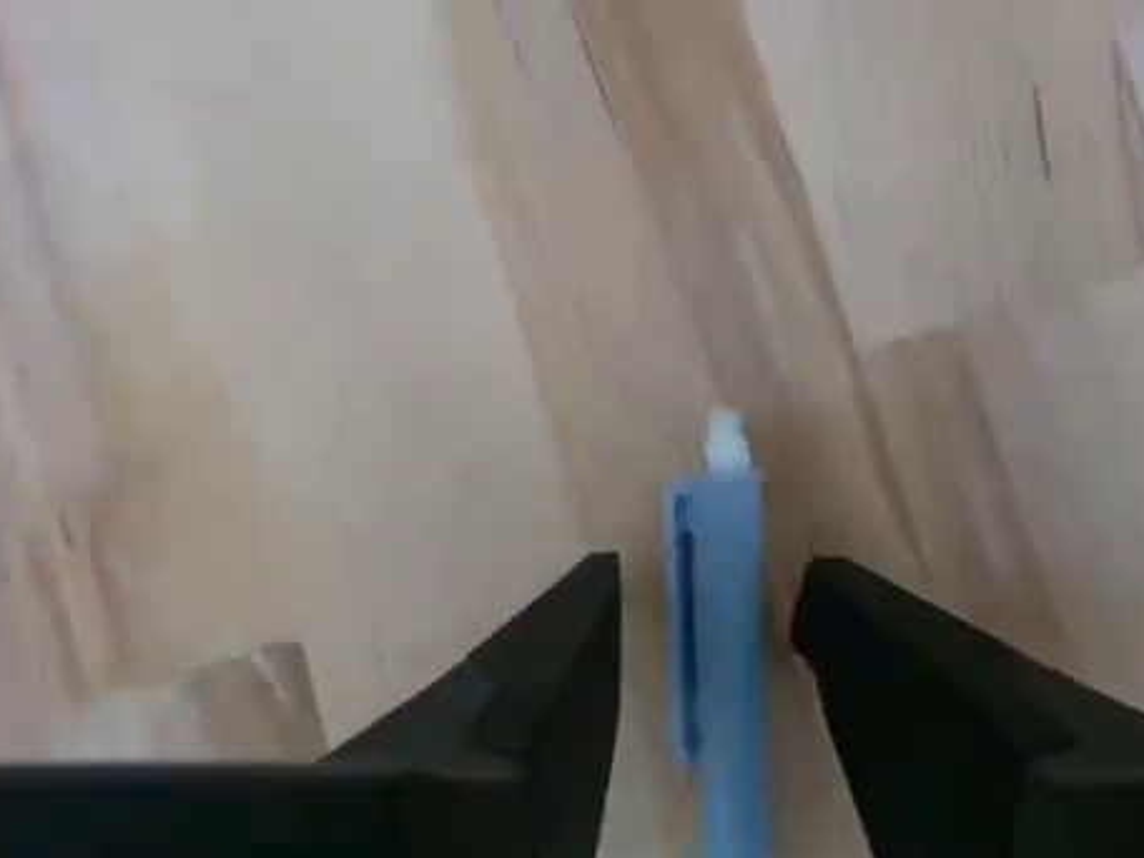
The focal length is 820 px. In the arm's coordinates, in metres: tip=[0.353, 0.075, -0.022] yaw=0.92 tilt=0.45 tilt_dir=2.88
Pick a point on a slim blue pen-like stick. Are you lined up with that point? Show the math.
Slim blue pen-like stick: at (713, 638)
Going straight down, the gripper lands at: (726, 591)
Error right in the picture ≈ -0.002 m
Error up in the picture ≈ -0.007 m
Picture right, in the arm's axes = (cos(yaw), sin(yaw)) = (cos(0.92), sin(0.92)) = (0.606, 0.796)
Picture up, in the arm's axes = (-sin(yaw), cos(yaw)) = (-0.796, 0.606)
Move = error right × picture right + error up × picture up = -0.002 × (0.606, 0.796) + (-0.007) × (-0.796, 0.606) = (0.004, -0.006) m
Target = tip + move = (0.353, 0.075) + (0.004, -0.006) = (0.357, 0.069) m
Length of the move = √(0.004² + (-0.006)²) = 0.007 m
Lined up (within 0.02 m)? 0.007 < 0.02, so yes
